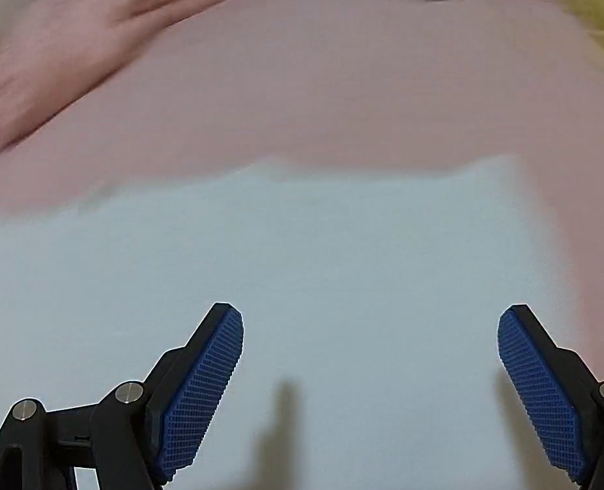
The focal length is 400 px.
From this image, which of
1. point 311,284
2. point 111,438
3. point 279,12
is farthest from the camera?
point 279,12

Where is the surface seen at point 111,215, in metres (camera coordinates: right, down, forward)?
(-0.160, -0.021, 0.308)

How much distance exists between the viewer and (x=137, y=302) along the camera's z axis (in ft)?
0.776

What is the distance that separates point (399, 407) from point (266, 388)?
62 mm

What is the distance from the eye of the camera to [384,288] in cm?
20.4

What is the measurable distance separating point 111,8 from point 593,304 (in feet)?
2.849

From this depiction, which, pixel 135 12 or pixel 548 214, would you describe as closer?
pixel 548 214

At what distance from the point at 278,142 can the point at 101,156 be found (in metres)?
0.215

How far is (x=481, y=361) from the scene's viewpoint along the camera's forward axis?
162 millimetres

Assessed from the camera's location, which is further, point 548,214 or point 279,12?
point 279,12

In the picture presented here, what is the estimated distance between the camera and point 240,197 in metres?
0.281

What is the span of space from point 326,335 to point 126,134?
36.3 cm

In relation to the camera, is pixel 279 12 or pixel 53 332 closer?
pixel 53 332

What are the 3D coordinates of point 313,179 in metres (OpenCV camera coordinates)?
(0.007, -0.045, 0.274)

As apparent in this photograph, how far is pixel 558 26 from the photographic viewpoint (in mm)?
457

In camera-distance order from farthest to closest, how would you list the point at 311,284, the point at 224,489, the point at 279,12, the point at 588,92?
1. the point at 279,12
2. the point at 588,92
3. the point at 311,284
4. the point at 224,489

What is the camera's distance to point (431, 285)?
0.197 m

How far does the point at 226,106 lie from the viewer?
1.373 feet

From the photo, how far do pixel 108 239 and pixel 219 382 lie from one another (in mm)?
230

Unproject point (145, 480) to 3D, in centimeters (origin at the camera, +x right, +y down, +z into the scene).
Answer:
(-2.8, 4.0, 5.6)

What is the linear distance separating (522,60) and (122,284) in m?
0.468

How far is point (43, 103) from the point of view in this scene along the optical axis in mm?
520

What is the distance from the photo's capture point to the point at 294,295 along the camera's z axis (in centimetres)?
21.6
